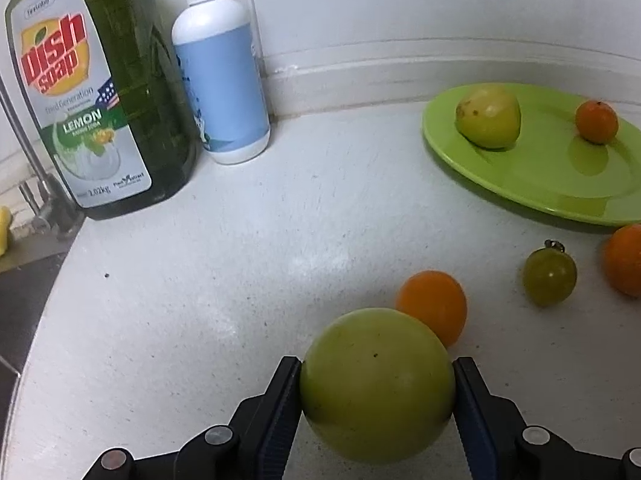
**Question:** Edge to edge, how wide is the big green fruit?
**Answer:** Best guess: 4.3 centimetres.

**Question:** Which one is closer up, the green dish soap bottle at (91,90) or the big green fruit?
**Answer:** The big green fruit is closer to the camera.

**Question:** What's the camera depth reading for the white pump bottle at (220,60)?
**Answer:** Roughly 21.4 centimetres.

